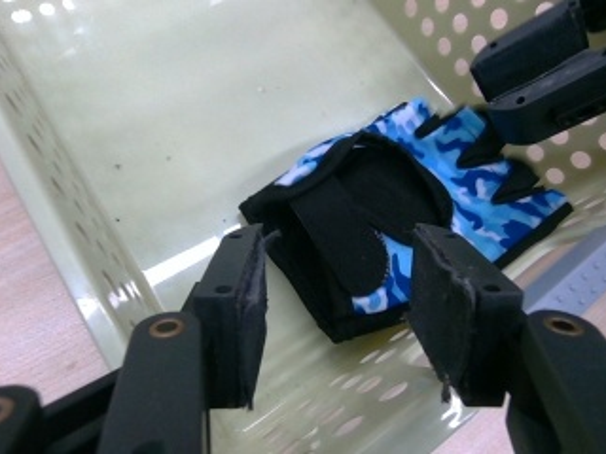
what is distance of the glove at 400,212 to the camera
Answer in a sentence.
The glove at 400,212 lies at roughly 0.166 metres from the camera.
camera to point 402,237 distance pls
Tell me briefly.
Looking through the camera, point 402,237 is about 0.156 metres away.
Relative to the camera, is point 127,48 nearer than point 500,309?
Nope.
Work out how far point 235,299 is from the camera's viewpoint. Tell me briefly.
In camera coordinates, point 235,299 has a depth of 0.072 metres.
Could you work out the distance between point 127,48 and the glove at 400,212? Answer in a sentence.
Point 127,48 and the glove at 400,212 sit about 0.160 metres from each other.
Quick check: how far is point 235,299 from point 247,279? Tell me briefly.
The straight-line distance between point 235,299 and point 247,279 is 0.010 metres.
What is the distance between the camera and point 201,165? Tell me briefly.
Judging by eye, point 201,165 is 0.194 metres from the camera.
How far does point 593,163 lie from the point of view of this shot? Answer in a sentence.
From where the picture was taken, point 593,163 is about 0.184 metres away.
